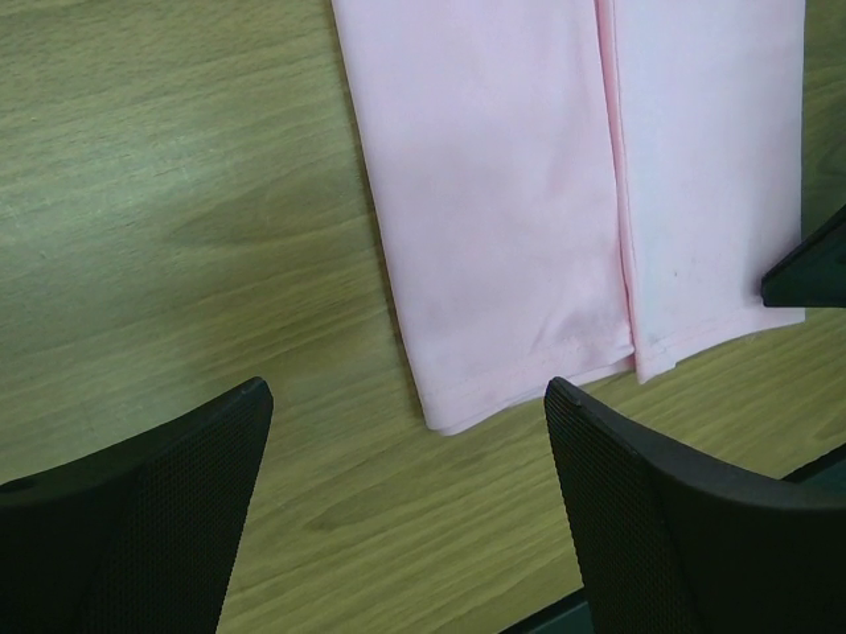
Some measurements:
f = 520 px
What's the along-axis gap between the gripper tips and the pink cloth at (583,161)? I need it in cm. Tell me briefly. The pink cloth is 12.3 centimetres ahead.
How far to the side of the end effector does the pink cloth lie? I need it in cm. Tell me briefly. Probably 7.7 centimetres right.
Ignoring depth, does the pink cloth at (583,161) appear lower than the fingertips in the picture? No.
